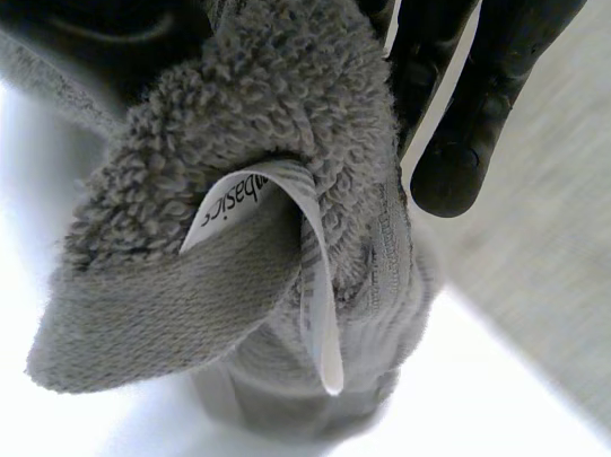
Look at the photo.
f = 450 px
Please verify whether the lens is less than 100 centimetres from the spot at (596,343). Write 1 for yes and 0 for no.
1
Compute the depth of the spot at (480,300) in camera coordinates. No need to be exact.
59 centimetres
Which is at less depth: the spot at (609,199) or the spot at (428,439)?
The spot at (428,439)
From the camera, how far is the spot at (508,277)? No need to be exact.
57 centimetres
